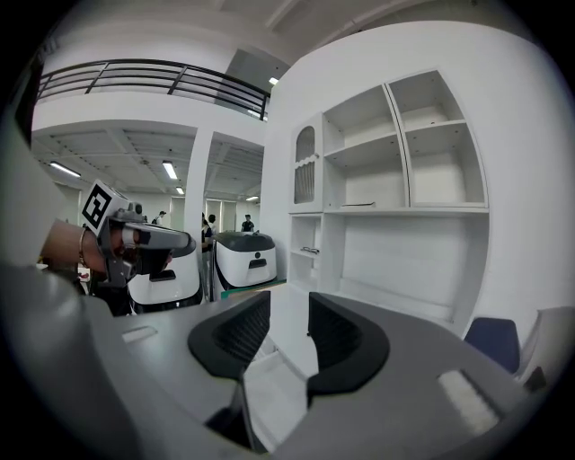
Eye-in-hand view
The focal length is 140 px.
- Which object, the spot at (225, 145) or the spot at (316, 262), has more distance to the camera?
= spot at (225, 145)
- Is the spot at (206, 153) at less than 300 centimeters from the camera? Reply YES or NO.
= YES.
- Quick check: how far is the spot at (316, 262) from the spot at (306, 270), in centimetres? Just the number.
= 10
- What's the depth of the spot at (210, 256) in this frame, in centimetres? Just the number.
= 123
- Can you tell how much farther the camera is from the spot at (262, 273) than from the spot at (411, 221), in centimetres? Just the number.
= 59
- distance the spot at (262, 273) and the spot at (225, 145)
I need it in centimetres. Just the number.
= 220
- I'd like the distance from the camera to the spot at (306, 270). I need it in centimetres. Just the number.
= 105
